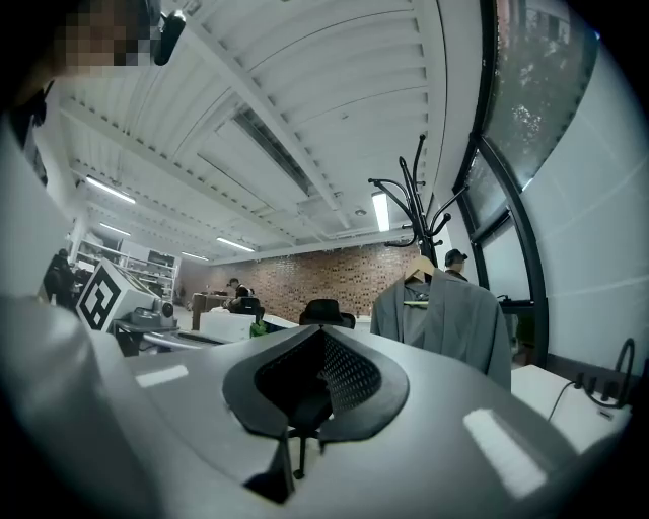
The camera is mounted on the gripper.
**Camera-to-spot at (x=451, y=319) range? In feet, please.**
0.8 ft

**Which object lies further away from the lens, point (x=400, y=128) or point (x=227, y=318)?**
point (x=400, y=128)

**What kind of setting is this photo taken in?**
An indoor office or workshop

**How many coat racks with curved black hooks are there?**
Just one

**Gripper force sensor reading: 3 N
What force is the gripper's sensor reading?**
The gripper's force sensor reads 3 N.

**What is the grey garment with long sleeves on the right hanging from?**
Hanger

